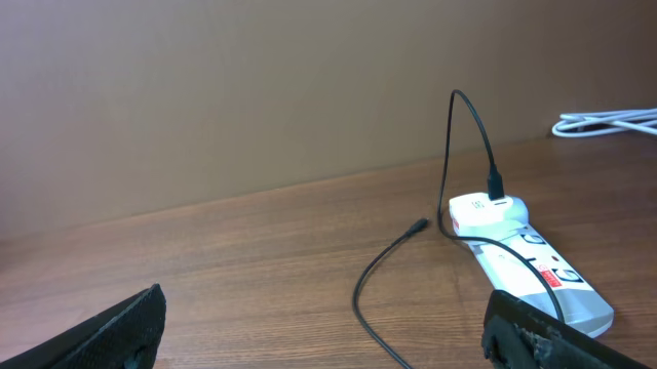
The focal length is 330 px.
foreground pick, pixel (119, 223) vs pixel (217, 261): pixel (217, 261)
pixel (69, 277) camera range (cm): 54.5
pixel (468, 274) or pixel (442, 114) in front: pixel (468, 274)
estimated depth of pixel (383, 51) (cm): 53.9
depth to pixel (527, 286) (cm): 27.8
pixel (69, 277) ↔ pixel (527, 286) distance (cm): 65.5
est. distance pixel (442, 114) to pixel (468, 274) (cm): 32.4
distance pixel (217, 261) to pixel (119, 223) (cm): 36.2
